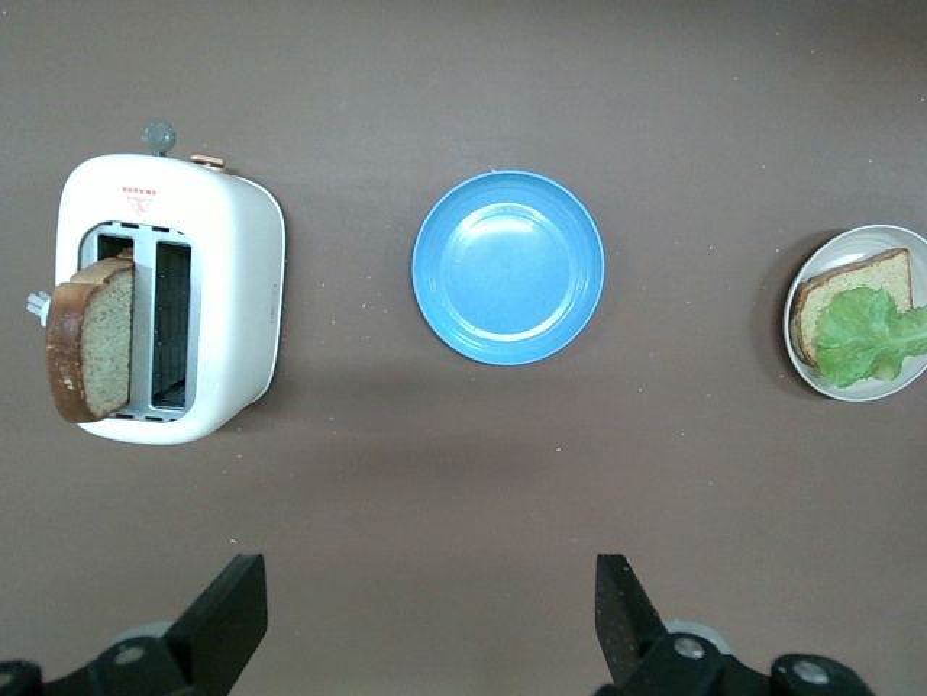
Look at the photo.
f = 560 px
the slice near (89,340) horizontal offset from tool tip ... Left: 239 millimetres
EE vertical move in image to aim at the slice near (89,340) ... Up
the toaster near (204,231) target offset from fingertips ... Left: 187 millimetres, then up: 131 millimetres, then forward: 263 millimetres
tool tip to the slice near (89,340) along axis ... 205 millimetres
